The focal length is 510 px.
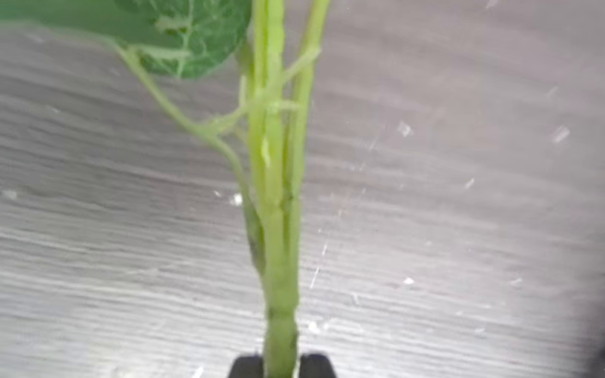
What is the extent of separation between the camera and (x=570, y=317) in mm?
204

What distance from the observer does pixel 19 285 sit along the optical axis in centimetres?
16.2

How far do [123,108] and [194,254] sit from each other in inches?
2.00

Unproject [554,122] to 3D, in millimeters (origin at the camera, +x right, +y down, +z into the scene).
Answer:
(95, -25, 195)

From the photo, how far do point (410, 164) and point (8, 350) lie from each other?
14.4 centimetres

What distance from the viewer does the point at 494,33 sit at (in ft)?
0.609

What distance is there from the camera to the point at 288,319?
0.088 m

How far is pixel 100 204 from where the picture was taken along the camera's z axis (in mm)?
164

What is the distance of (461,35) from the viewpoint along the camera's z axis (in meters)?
0.183

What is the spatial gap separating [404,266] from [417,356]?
0.099 ft

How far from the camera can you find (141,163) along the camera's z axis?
6.49 inches

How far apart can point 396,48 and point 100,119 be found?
10.5 cm

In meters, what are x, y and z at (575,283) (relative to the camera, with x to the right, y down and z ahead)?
(0.102, 0.031, 0.203)

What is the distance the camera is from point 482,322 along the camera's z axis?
0.646ft

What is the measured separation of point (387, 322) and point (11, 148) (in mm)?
138

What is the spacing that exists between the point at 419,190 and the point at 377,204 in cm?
1.6

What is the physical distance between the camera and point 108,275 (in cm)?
16.7

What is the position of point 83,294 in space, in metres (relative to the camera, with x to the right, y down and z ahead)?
(-0.071, 0.030, 0.166)
